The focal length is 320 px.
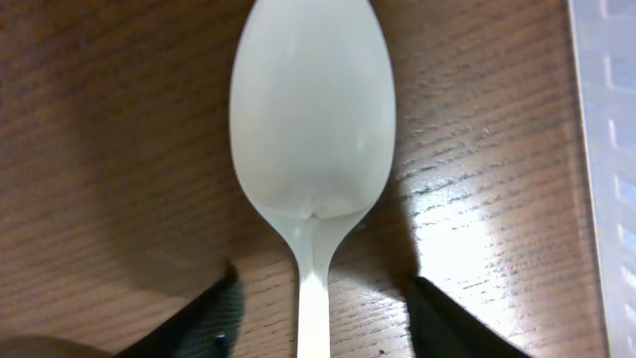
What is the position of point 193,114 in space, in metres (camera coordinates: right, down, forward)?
(-0.029, -0.015, 0.075)

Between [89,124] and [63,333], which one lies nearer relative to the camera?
[89,124]

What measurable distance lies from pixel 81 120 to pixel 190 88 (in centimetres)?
2.7

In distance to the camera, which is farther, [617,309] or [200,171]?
[617,309]

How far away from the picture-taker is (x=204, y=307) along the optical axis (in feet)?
0.235

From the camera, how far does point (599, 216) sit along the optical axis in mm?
88

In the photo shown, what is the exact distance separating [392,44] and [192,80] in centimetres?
4.5

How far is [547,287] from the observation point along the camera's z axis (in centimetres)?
9.8

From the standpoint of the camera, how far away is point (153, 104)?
0.241 ft

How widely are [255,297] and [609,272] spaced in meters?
0.106

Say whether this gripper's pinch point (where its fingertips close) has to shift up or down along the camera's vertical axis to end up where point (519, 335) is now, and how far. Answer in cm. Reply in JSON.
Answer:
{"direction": "down", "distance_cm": 1.8}

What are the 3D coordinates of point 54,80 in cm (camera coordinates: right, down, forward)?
(-5.9, -2.2, 7.1)

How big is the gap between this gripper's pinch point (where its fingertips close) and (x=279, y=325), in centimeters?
1.8

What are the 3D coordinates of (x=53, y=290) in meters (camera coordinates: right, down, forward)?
(-0.078, 0.032, 0.093)

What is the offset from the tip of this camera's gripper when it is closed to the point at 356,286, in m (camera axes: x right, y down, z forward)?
(0.012, -0.002, 0.000)

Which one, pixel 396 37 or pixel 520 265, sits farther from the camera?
pixel 520 265

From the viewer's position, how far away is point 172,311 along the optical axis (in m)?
0.097

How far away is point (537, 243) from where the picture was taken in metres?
0.092

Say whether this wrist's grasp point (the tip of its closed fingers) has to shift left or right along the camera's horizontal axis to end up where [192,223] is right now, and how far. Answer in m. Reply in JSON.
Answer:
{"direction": "left", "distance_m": 0.033}

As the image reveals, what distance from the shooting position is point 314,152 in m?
0.078

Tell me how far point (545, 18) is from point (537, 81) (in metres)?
0.013

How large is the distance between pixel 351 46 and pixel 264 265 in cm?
6.2

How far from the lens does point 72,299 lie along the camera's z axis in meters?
0.094

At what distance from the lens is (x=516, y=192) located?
85mm
